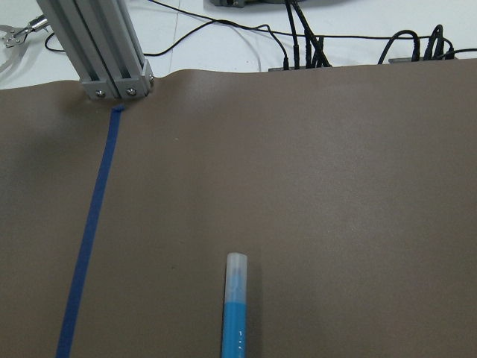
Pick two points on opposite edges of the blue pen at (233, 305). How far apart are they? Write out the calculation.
Physical size ≈ 1.5 cm
Opposite edges: (224, 305), (246, 306)
Apparent size = √((246 - 224)² + (306 - 305)²) = 22 px
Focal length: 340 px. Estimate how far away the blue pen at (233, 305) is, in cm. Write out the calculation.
Distance = focal length · physical size / apparent size = 340 · 1.5 / 22 = 23.2 cm
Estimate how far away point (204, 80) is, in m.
0.371
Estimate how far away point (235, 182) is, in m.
0.304
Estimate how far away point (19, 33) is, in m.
0.598
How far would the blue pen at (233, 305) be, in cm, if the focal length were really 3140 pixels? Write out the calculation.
Distance = focal length · physical size / apparent size = 3140 · 1.5 / 22 = 214.1 cm
